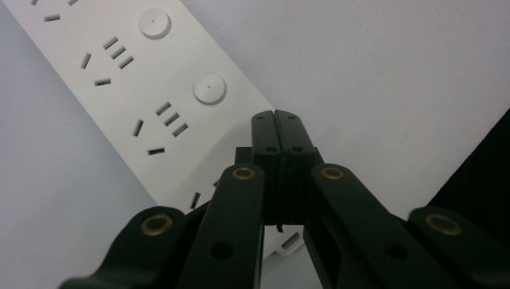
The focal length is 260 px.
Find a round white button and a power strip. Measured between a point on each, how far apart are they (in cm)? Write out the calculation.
Round white button: pixel (154, 21), depth: about 12.6 cm
Power strip: pixel (171, 100), depth: about 12.2 cm
Difference across the image: about 4.0 cm
Depth difference = 12.6 - 12.2 = 0.4 cm
Straight-line distance = sqrt(difference across the image^2 + depth difference^2) = sqrt(4.0^2 + 0.4^2) = 4.0 cm
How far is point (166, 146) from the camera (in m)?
0.120
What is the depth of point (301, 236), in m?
0.139
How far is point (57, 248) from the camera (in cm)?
14.5
